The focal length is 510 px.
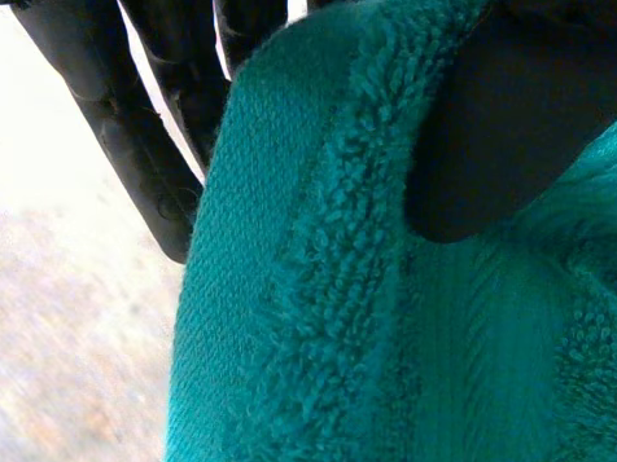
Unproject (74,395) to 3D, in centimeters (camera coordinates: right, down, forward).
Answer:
(-28.1, 19.8, 60.9)

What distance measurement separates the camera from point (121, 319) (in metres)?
0.645

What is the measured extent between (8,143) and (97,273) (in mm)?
208

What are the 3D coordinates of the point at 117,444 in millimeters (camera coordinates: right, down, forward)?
(-230, 258, 604)

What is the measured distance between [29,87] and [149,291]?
32.3 centimetres

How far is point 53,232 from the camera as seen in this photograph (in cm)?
65.5

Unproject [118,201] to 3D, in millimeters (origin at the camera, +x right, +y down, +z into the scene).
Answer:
(-252, -39, 684)

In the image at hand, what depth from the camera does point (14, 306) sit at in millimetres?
622

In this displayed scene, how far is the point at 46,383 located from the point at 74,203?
0.228m

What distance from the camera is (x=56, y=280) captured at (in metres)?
0.641

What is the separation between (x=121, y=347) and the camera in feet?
2.086

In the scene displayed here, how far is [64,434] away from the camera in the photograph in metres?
0.595

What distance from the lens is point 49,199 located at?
2.184ft

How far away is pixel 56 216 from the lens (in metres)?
0.662

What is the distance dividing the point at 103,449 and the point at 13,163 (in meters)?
0.379

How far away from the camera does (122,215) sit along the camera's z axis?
0.681 m
